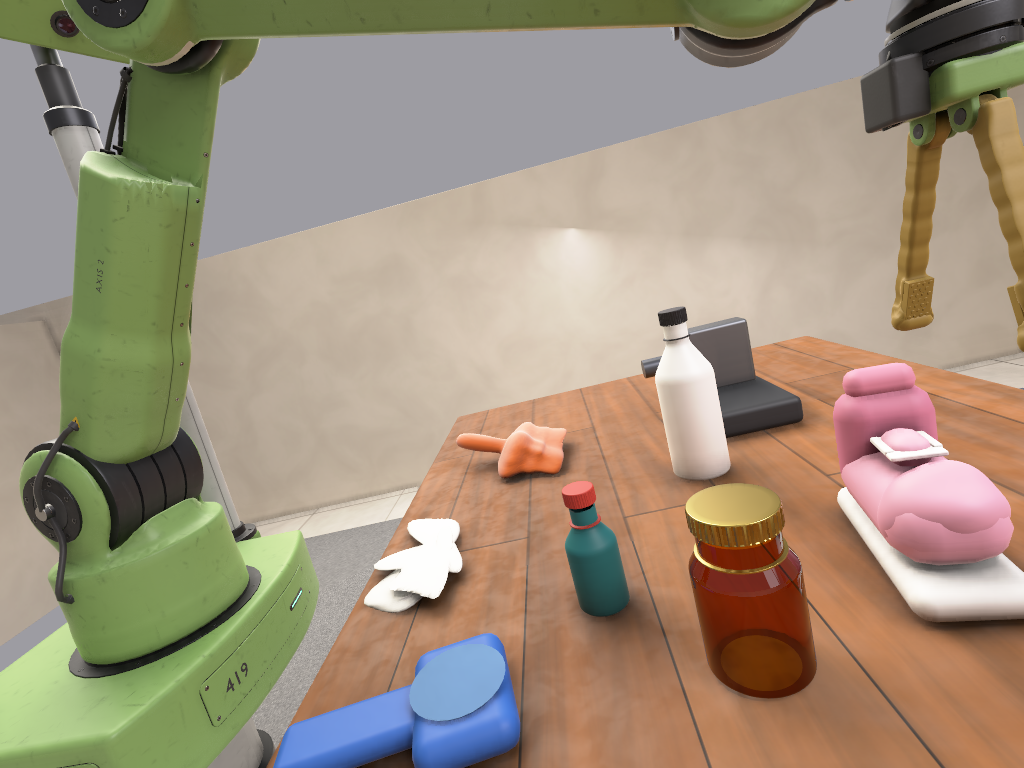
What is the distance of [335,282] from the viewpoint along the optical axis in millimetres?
3183

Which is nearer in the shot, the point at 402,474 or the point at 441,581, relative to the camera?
the point at 441,581

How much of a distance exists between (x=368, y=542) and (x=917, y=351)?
3.29 metres

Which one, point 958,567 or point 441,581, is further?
point 441,581

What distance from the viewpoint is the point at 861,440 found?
55.6cm

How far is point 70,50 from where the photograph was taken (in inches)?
27.66

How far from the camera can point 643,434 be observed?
1.06 m

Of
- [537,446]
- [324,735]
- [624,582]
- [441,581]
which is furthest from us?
[537,446]

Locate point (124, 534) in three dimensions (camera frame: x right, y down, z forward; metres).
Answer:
(-0.412, 0.160, 0.564)

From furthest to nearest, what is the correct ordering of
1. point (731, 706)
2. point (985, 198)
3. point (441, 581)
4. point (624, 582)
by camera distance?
point (985, 198), point (441, 581), point (624, 582), point (731, 706)

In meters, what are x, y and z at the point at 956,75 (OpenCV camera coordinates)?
(0.250, -0.173, 0.298)

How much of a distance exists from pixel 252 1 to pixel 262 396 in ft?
10.81

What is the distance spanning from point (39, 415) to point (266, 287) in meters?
1.53

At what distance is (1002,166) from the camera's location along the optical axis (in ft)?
0.98

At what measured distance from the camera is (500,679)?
458 mm

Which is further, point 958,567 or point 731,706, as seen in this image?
point 958,567

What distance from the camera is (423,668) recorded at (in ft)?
1.63

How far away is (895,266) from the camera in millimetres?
3005

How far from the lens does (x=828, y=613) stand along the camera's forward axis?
19.14 inches

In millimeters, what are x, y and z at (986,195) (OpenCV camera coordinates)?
(2598, -1032, 2904)

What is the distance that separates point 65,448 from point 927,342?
3.85 metres

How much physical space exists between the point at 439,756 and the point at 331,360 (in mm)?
3096

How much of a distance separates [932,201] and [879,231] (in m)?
3.23
